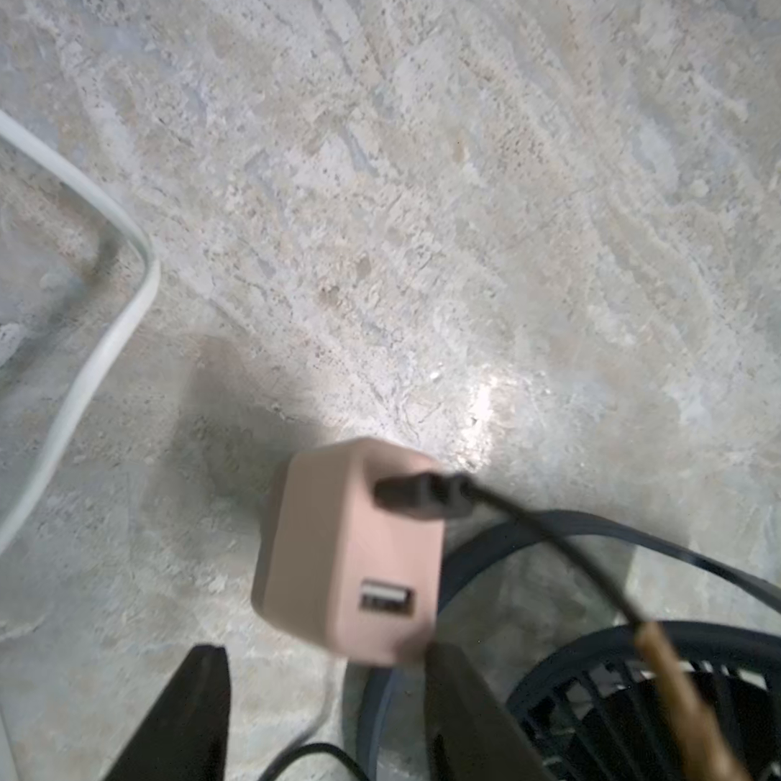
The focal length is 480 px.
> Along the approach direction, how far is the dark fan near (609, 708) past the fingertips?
Around 1.6 centimetres to go.
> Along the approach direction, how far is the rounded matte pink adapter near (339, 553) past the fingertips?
Around 0.9 centimetres to go.
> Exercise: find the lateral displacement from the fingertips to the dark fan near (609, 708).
Best guess: 7.4 centimetres to the right.
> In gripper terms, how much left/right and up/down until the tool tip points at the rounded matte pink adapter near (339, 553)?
It needs 0.2 centimetres to the right and 1.9 centimetres up.
